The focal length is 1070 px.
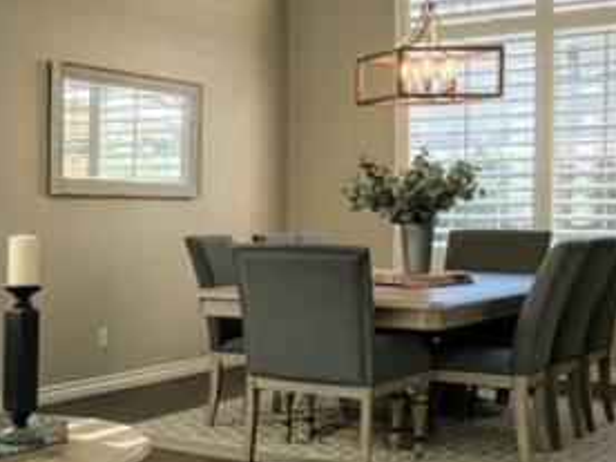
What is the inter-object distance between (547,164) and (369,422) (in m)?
3.37

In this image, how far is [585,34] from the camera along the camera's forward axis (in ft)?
24.1

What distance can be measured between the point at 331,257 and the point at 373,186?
1.14m

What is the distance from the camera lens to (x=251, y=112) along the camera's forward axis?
790 centimetres

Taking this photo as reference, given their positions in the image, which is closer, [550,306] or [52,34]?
[550,306]

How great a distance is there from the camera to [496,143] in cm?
760

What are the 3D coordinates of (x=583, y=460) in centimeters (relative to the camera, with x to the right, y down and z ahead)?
(117, 101, 504)

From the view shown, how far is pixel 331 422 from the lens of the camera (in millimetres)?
5694

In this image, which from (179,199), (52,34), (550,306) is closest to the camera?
(550,306)

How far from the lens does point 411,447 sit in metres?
5.21

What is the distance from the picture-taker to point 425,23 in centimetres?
548

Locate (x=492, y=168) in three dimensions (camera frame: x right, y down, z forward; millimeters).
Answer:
(1193, -420, 7622)

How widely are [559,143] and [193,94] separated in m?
2.38

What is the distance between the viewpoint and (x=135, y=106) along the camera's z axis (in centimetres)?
665

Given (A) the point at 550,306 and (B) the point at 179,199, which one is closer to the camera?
(A) the point at 550,306

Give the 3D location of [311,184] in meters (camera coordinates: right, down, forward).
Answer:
(0.00, -0.35, 8.30)

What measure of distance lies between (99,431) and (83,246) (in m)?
3.36

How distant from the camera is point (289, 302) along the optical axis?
182 inches

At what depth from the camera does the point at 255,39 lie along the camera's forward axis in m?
7.92

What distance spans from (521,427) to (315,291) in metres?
1.08

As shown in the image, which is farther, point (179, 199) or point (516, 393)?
point (179, 199)

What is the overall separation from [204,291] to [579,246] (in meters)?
1.74

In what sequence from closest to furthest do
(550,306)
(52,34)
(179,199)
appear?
(550,306) < (52,34) < (179,199)
